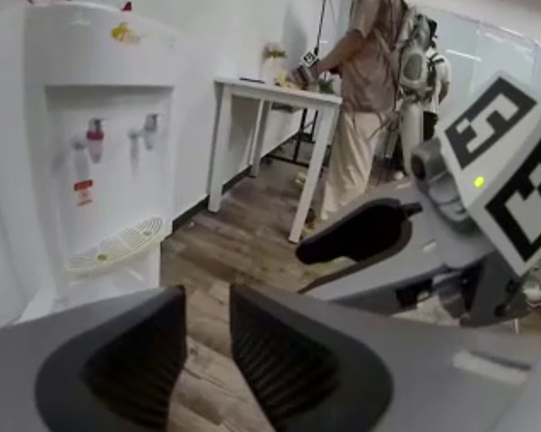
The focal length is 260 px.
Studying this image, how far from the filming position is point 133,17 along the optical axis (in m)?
0.257

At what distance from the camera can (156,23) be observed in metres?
0.295

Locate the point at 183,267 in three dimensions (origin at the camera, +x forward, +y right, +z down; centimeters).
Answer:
(104.4, -35.4, 22.4)

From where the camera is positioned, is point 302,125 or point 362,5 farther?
point 302,125

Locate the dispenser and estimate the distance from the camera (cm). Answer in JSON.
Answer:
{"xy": [93, 156], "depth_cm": 29.1}

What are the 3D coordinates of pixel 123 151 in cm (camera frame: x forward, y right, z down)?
(38.7, -25.3, -10.7)

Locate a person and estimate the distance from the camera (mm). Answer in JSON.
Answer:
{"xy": [360, 69], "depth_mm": 1025}

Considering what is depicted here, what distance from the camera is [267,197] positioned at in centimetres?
181.2

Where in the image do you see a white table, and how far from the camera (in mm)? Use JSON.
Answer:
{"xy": [260, 93], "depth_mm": 1086}

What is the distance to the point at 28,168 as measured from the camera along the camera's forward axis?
22.3 centimetres

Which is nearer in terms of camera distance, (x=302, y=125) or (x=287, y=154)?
(x=302, y=125)

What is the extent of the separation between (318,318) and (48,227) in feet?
1.228

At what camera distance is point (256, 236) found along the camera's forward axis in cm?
137.8

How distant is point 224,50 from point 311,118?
8.697 feet

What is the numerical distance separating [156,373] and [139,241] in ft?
1.402

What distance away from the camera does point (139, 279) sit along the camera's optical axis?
642mm

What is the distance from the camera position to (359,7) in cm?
86.9

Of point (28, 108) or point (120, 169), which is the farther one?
point (120, 169)

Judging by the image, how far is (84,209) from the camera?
0.352 meters

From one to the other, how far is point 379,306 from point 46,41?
392mm
